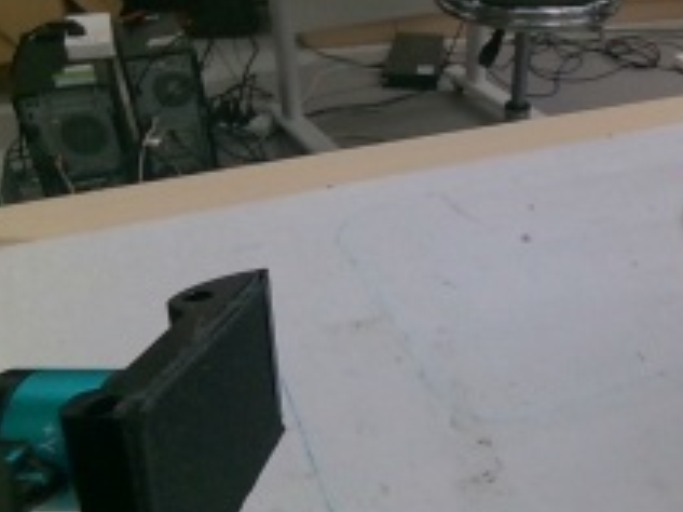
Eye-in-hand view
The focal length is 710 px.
How far is the surface at [189, 270] from where the picture was taken? Measure in mm. Number only.
Answer:
371
How far away does the spot at [509, 377] sit from the point where this was shot? Measure in mm. Number only.
Answer:
287
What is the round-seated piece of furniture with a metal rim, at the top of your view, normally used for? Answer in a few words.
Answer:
Sitting on
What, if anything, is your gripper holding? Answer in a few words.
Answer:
Nothing
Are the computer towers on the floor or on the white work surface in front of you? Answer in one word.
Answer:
Floor
